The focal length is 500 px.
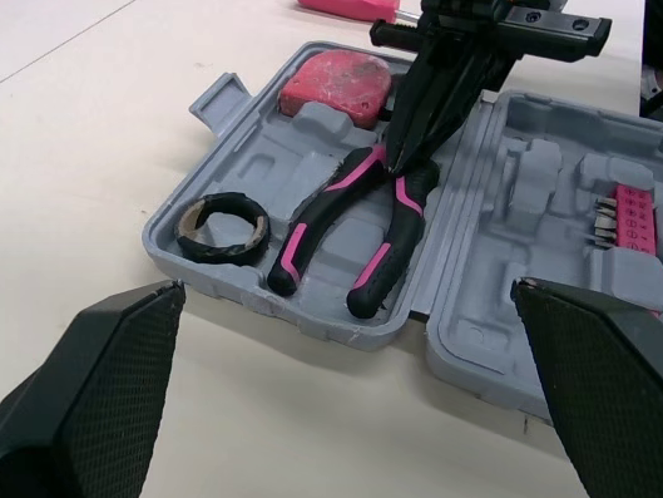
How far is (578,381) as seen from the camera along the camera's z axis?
0.079 m

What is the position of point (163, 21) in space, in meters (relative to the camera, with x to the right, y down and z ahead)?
(-0.134, -0.180, 0.386)

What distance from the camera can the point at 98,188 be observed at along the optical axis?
260 mm

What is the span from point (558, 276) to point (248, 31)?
292 millimetres

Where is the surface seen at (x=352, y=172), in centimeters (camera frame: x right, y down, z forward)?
(1.0, -3.8, 24.5)

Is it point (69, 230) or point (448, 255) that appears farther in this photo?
point (69, 230)

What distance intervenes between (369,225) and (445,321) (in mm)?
68

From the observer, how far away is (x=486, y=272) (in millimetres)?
220

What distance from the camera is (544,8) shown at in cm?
23.2

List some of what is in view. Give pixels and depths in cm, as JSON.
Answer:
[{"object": "pliers", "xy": [391, 232], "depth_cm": 21.6}, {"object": "tape measure", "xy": [337, 84], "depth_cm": 29.2}]

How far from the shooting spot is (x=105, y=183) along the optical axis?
0.262 m

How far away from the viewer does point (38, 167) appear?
0.885 ft

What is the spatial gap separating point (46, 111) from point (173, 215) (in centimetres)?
15.3

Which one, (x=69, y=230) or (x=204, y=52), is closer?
(x=69, y=230)

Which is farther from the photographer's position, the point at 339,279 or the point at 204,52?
the point at 204,52

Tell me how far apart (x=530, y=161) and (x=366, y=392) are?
0.495ft

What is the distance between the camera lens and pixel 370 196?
9.92 inches

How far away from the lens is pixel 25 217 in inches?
9.61
